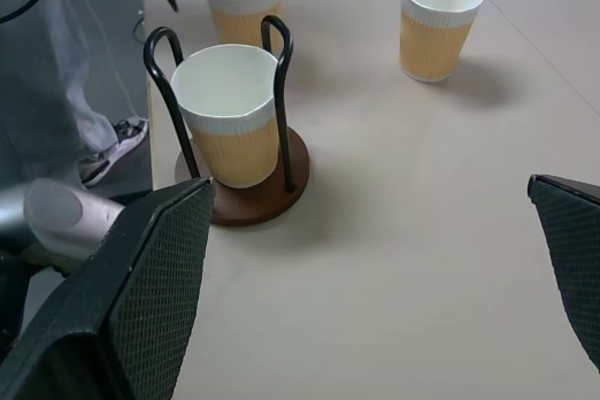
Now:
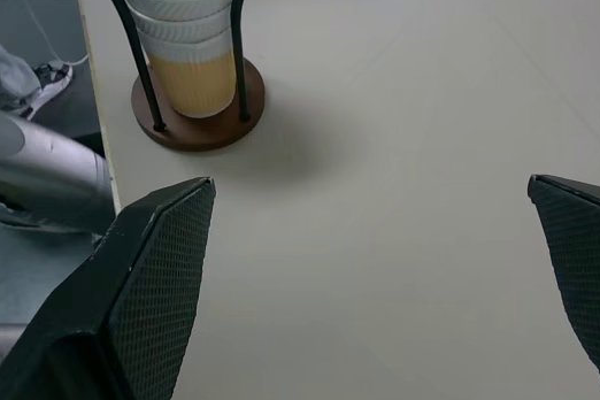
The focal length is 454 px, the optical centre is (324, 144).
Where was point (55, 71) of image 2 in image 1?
[132, 127]
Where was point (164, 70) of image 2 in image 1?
[208, 141]
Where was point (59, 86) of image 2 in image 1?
[134, 141]
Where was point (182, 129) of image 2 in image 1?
[225, 202]
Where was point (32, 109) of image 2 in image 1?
[109, 163]
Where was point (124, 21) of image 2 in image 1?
[167, 100]
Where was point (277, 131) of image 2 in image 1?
[323, 203]
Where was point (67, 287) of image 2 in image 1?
on the gripper
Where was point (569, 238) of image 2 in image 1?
on the gripper
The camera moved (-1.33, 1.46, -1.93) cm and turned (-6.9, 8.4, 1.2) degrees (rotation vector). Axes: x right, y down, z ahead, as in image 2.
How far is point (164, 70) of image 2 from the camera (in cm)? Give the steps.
Match in image 1: (208, 141)
Lens distortion: small
Corrected for the turn = (208, 141) rotated by (6.9, -8.4, -1.2) degrees = (132, 88)
Parallax in x = 132 - 164 = -32 px
Pixels from centre = 132 - 324 = -192 px
Depth = (focal length * move right - pixels from centre * move ahead) / parallax = (454 * (-1.33) - (-192) * (-1.93)) / (-32) = (-603.82 - 370.56) / (-32) = -974.38 / (-32) = 30.4 cm
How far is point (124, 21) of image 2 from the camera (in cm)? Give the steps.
Match in image 1: (167, 100)
Lens distortion: small
Corrected for the turn = (167, 100) rotated by (6.9, -8.4, -1.2) degrees = (82, 43)
Parallax in x = 82 - 124 = -42 px
Pixels from centre = 82 - 324 = -242 px
Depth = (focal length * move right - pixels from centre * move ahead) / parallax = (454 * (-1.33) - (-242) * (-1.93)) / (-42) = (-603.82 - 467.06) / (-42) = -1070.88 / (-42) = 25.5 cm
